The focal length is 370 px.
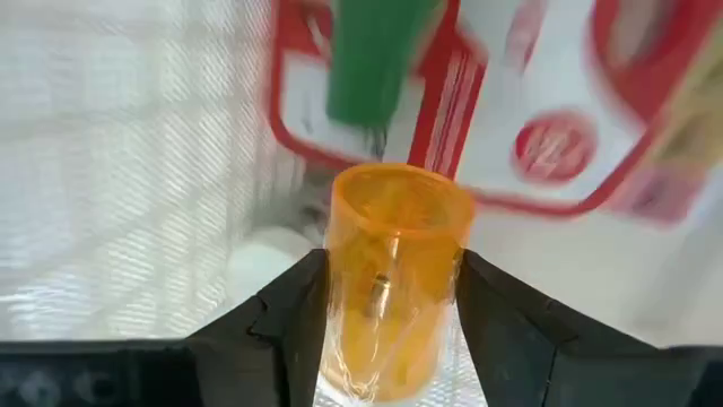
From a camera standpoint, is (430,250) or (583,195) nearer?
(430,250)

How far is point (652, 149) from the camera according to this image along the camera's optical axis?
0.189 meters

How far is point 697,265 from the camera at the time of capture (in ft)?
0.696

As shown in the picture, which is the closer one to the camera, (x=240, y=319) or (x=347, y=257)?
(x=240, y=319)

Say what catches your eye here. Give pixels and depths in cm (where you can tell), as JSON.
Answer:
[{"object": "green roll", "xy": [373, 57]}, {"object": "red first-aid case", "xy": [542, 135]}, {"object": "white basket", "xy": [124, 147]}, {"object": "amber pill bottle", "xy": [398, 271], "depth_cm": 9.2}]

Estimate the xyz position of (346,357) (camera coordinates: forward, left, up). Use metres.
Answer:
(0.105, 0.005, -0.043)

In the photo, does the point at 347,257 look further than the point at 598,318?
No

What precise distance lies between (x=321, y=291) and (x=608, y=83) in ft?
0.607

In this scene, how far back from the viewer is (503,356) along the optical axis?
77 mm

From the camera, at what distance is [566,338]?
0.198 ft

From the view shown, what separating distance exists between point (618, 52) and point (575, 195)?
76 millimetres

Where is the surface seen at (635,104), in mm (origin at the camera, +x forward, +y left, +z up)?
(184, -138, 52)

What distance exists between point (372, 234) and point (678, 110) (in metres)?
0.186

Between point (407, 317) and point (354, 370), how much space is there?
2.4cm

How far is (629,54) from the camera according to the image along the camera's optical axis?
178mm

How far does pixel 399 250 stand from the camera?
0.090 meters

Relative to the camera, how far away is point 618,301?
0.229 metres

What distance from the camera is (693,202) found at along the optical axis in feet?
0.647
